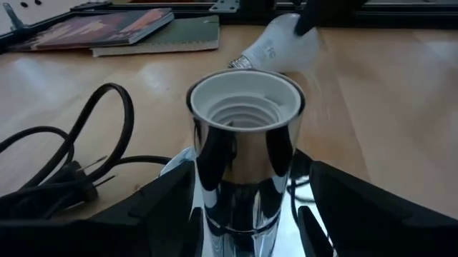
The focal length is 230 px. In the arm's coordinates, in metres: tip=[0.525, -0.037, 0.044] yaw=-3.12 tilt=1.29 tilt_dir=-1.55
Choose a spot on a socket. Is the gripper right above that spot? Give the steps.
Socket: pixel (245, 154)
Where the gripper would land: (252, 170)
Offset right in the picture ≈ -0.004 m
Offset up in the picture ≈ -0.019 m, after correcting for the viewing angle (in raw pixels, the point is above the landing spot)
Picture right, in the arm's axes = (cos(yaw), sin(yaw)) = (cos(-3.12), sin(-3.12)) = (-1.000, -0.022)
Picture up, in the arm's axes = (-sin(yaw), cos(yaw)) = (0.022, -1.000)
Move = offset right · picture right + offset up · picture up = -0.004 · (-1.000, -0.022) + (-0.019) · (0.022, -1.000) = (0.004, 0.019) m
New position = tip + move = (0.525, -0.037) + (0.004, 0.019) = (0.529, -0.018) m
Length of the move = √(0.004² + 0.019²) = 0.019 m
Lined up (within 0.02 m)? 0.019 < 0.02, so yes
